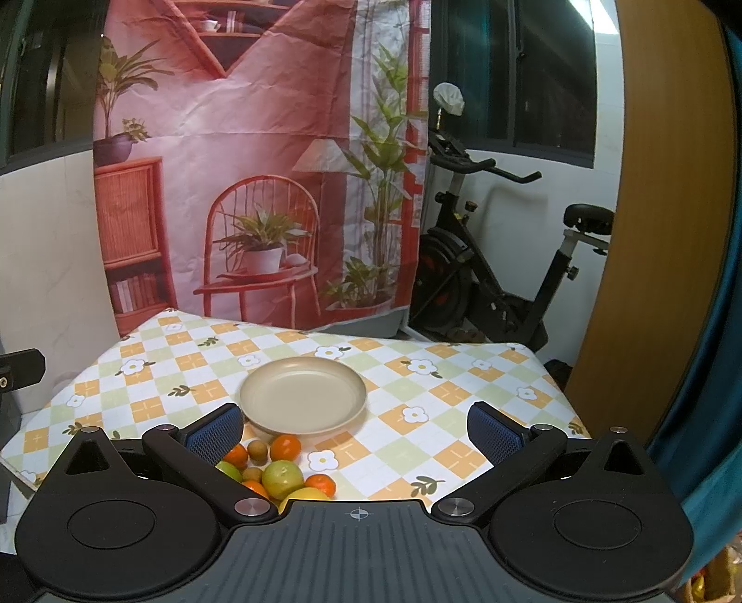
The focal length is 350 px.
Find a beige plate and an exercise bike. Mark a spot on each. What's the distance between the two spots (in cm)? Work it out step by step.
Beige plate: at (305, 394), depth: about 53.8 cm
Exercise bike: at (457, 290), depth: about 149.6 cm
Offset across the image: about 59.6 cm
Depth offset = 149.6 - 53.8 = 95.8 cm
Distance = sqrt(offset across the image^2 + depth offset^2) = sqrt(59.6^2 + 95.8^2) = 112.8 cm
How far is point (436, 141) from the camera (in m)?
1.332
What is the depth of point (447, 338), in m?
1.690
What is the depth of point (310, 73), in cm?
92.5
